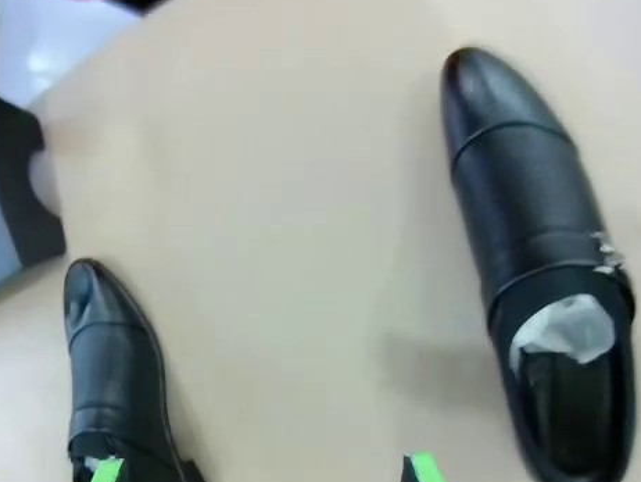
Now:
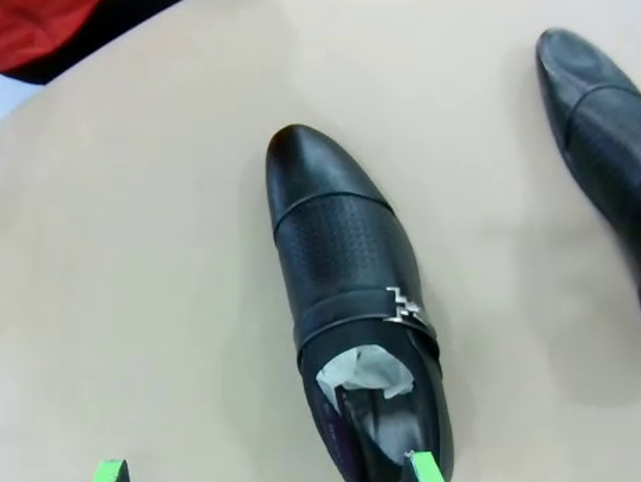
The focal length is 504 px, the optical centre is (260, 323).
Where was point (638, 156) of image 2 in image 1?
out of view
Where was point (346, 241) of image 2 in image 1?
[540, 177]
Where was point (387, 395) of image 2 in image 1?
[582, 359]
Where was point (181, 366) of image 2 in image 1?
[322, 313]
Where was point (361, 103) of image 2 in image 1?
[534, 36]
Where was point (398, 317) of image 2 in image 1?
[609, 267]
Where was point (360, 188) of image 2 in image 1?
[544, 120]
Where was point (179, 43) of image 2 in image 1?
out of view
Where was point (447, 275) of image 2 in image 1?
[627, 231]
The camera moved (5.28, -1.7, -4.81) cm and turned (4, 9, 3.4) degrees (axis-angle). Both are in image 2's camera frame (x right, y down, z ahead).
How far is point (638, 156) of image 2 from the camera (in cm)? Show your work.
Same point in image 1: out of view, so can't triangulate
Estimated depth: about 23.8 cm
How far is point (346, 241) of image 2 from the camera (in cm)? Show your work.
Same point in image 1: (540, 177)
Lens distortion: too large to triangulate
Estimated depth: about 30.5 cm
